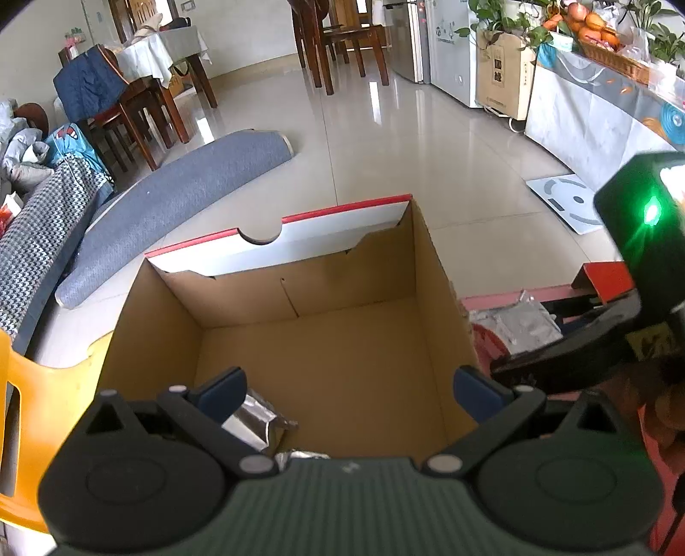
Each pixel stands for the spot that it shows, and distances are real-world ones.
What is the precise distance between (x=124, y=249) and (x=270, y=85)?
2.07 metres

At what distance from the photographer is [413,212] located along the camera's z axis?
0.23 metres

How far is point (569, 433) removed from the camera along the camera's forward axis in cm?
5.9

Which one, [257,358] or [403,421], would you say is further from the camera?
[257,358]

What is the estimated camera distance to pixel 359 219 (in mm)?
232

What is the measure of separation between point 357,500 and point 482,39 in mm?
1486

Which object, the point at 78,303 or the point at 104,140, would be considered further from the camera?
the point at 104,140

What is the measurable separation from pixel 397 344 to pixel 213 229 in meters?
0.82

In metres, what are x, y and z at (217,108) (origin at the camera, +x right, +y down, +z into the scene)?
(-1.009, -1.416, 1.984)

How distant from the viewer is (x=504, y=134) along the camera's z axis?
1088 mm

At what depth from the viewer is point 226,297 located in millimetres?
287

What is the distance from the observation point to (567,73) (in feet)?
2.23

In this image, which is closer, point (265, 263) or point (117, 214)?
point (265, 263)

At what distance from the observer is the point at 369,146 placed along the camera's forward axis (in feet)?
3.67

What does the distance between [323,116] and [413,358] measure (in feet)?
4.92

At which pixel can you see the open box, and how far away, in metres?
[326, 342], 0.294 metres

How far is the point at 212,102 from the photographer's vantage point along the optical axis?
2039mm

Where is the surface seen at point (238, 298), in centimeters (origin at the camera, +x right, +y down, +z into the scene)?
(-10.5, 0.4, 28.8)
